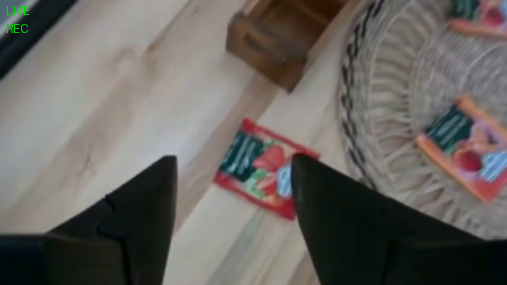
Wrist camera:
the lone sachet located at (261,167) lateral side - Right.
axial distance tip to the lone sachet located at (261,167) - 16.9 centimeters.
